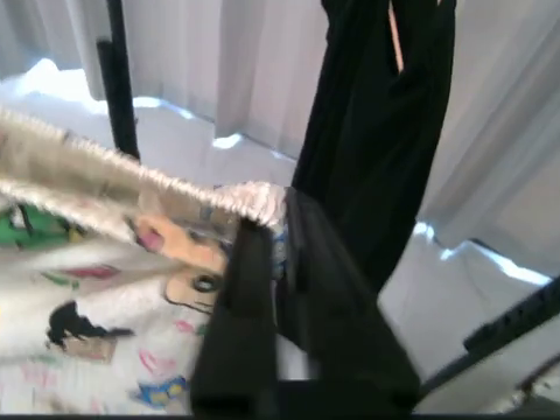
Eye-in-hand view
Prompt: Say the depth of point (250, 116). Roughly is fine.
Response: 1.6 m

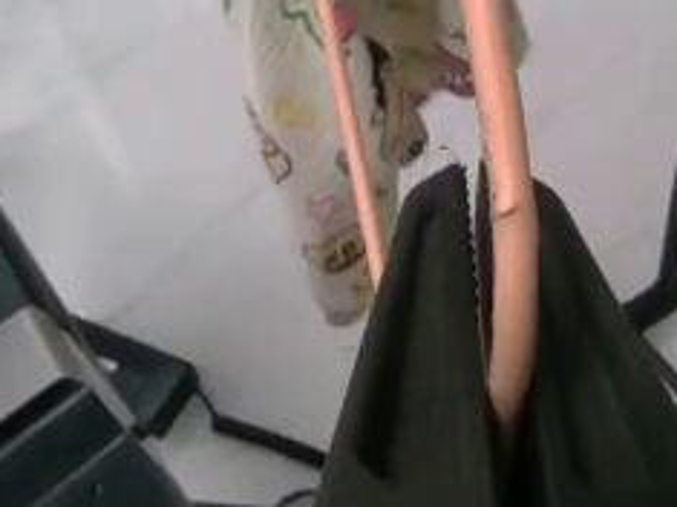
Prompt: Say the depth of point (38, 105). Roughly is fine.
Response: 1.6 m

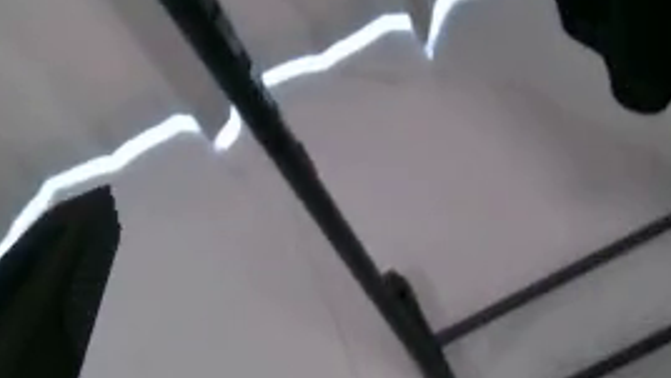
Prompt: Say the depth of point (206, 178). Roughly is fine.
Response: 1.4 m

